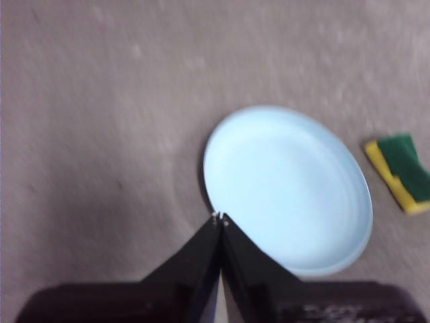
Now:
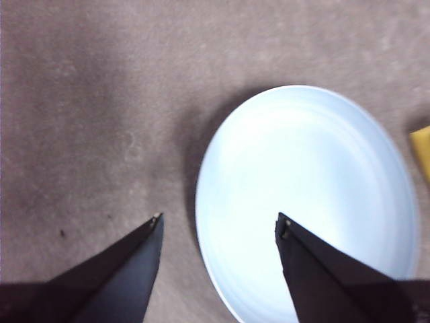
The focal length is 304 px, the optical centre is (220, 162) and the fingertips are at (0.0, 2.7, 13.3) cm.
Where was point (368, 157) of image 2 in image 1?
[330, 157]
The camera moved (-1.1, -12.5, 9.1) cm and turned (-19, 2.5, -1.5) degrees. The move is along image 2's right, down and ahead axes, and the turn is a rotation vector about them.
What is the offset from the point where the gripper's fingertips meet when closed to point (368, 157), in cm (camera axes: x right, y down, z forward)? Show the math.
In image 1: (330, 157)
Lens distortion: small
With the camera's turn undone = (330, 157) rotated by (19, -2.5, 1.5) degrees = (323, 56)
Disparity in y = 56 − 157 = -101 px
Pixels from centre = 56 − 162 = -106 px
Depth = (focal length × move down − pixels from centre × move ahead) / disparity = (304 × (-12.5) − (-106) × 9.1) / (-101) = (-3800 − (-964.6)) / (-101) = -2835.4 / (-101) = 28.1 cm
Right of the camera = (x − centre x) × depth / focal length = (368 − 220) × 28.1 / 304 = 13.7 cm
Down from the camera = (y − centre y) × depth / focal length = (157 − 162) × 28.1 / 304 = -0.5 cm
Offset = (right, down, depth) − fingertips = (13.7, -0.5, 28.1) − (0.0, 2.7, 13.3) = (13.7, -3.2, 14.8) cm
Would the fingertips close on that exact spot? no
